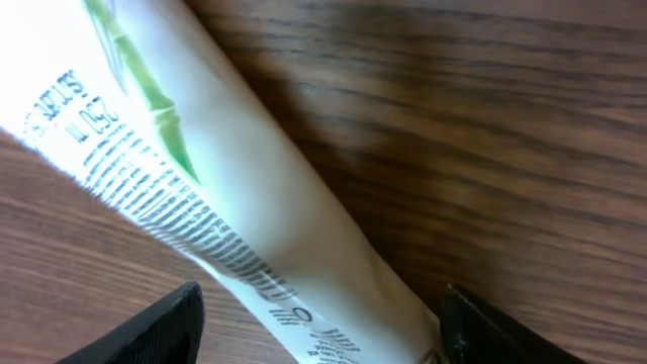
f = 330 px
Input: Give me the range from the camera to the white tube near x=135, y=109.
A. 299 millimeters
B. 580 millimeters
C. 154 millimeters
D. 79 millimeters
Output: D. 79 millimeters
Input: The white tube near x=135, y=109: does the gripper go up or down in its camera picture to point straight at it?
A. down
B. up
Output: B. up
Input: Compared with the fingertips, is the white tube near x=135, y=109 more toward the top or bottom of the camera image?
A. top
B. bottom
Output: A. top
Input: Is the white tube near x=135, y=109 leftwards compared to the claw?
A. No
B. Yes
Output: B. Yes
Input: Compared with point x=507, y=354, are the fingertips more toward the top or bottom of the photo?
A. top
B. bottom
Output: A. top
